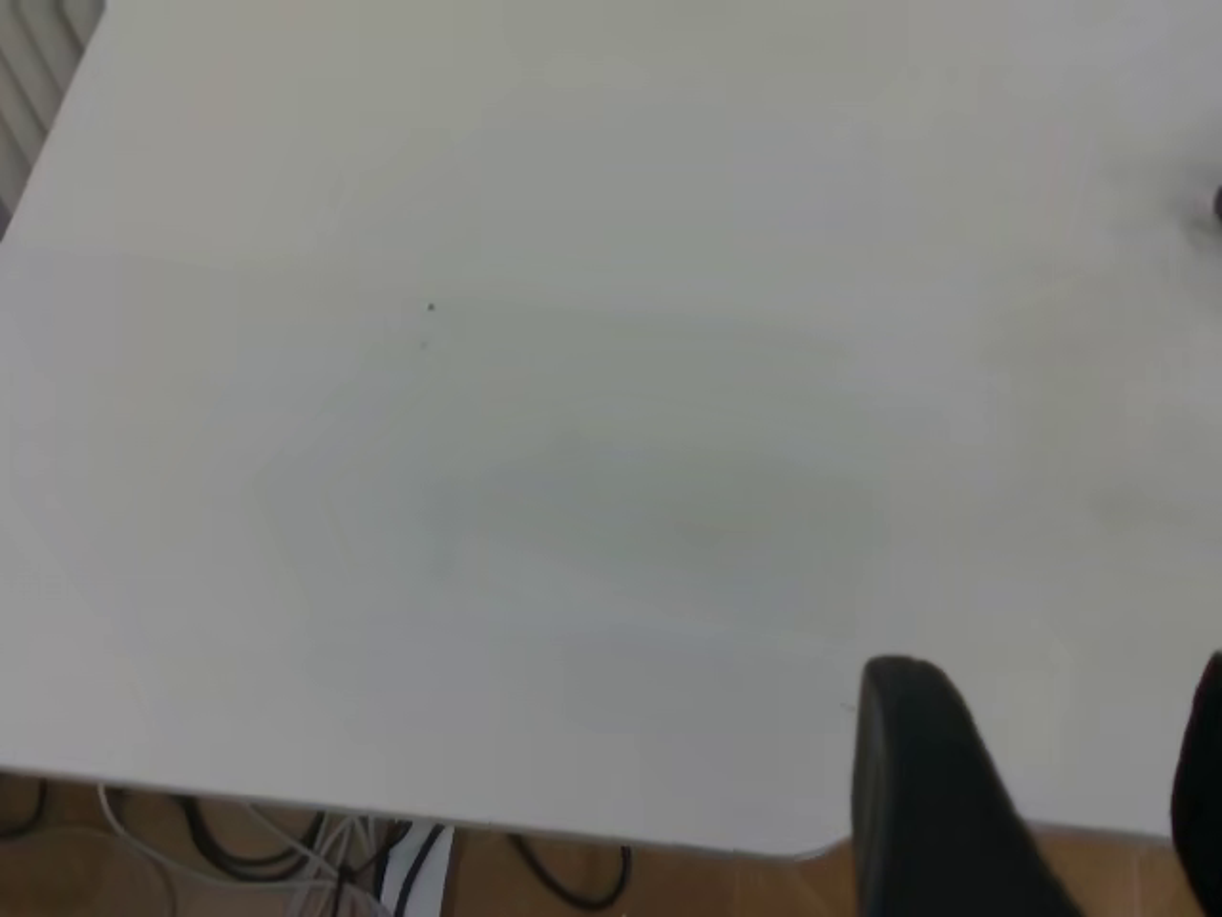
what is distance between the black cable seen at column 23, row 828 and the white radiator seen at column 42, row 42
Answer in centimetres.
It's about 97.1 cm.
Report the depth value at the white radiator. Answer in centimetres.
About 63.3 cm from the camera.
